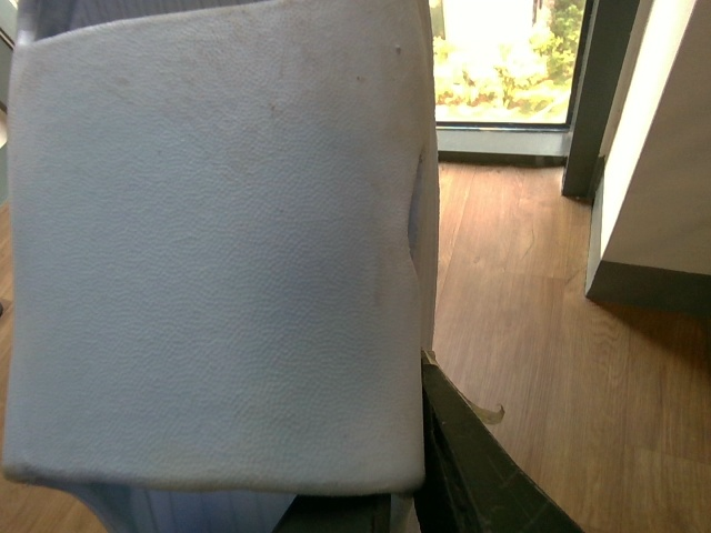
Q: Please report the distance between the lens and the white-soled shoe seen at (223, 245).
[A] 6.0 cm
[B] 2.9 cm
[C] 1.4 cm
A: A
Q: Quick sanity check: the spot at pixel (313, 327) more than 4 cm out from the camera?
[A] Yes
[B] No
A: A
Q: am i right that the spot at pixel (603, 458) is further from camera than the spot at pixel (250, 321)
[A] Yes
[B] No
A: A
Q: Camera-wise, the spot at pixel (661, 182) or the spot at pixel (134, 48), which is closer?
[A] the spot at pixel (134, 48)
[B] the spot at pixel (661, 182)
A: A
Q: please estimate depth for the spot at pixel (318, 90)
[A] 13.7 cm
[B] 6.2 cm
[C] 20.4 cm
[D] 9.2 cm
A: B
